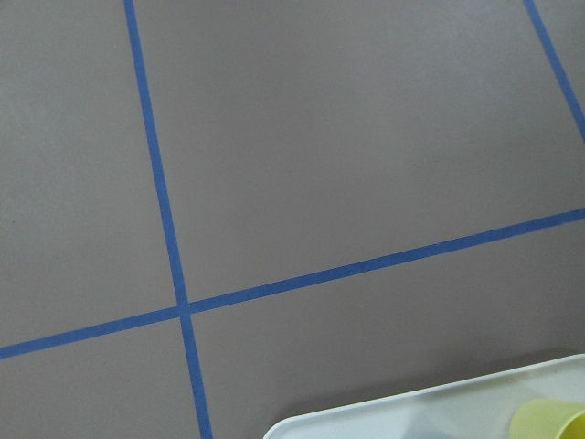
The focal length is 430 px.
Q: Who's farther from the camera here, the point at (19,13) or the point at (397,353)?
A: the point at (19,13)
Q: Depth to the point at (280,390), please.
A: 14.3 inches
Q: Looking at this photo, is the point at (223,134) or the point at (292,399) farther from where the picture was taken?
A: the point at (223,134)
